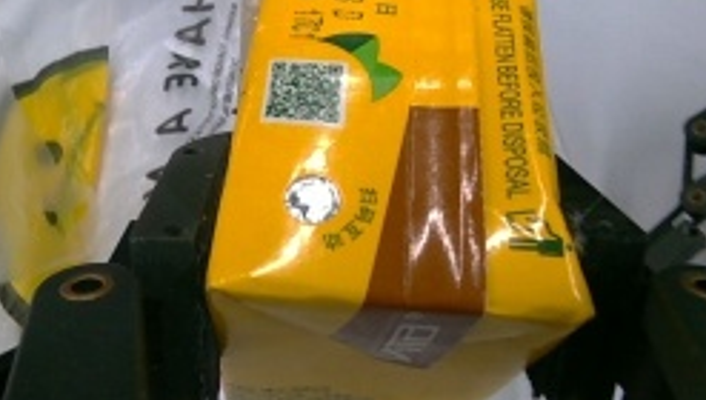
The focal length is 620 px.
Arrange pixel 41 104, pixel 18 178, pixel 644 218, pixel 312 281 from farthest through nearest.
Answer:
pixel 644 218 → pixel 41 104 → pixel 18 178 → pixel 312 281

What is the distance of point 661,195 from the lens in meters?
0.301

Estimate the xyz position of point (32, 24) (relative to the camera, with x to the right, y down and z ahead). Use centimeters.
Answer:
(-13.4, -7.4, 24.5)

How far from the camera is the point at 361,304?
0.071 meters

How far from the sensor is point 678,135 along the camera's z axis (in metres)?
0.318

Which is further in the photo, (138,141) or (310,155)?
(138,141)

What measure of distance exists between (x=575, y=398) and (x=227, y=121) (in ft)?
0.645

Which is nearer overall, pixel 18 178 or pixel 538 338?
pixel 538 338

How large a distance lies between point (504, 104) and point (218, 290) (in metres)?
0.045

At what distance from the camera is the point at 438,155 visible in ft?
0.259

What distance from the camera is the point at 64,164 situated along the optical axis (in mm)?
225

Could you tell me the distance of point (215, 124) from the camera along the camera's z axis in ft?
0.833

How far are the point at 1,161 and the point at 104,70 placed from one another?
62 millimetres

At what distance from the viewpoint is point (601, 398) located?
88 millimetres

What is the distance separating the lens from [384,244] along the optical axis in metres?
0.073

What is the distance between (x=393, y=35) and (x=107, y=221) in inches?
6.95

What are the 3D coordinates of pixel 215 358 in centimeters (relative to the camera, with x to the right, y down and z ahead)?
(-1.9, 2.2, 8.5)

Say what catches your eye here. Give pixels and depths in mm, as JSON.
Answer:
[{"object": "bag", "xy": [44, 47], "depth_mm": 244}, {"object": "carton", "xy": [395, 207], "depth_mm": 75}]
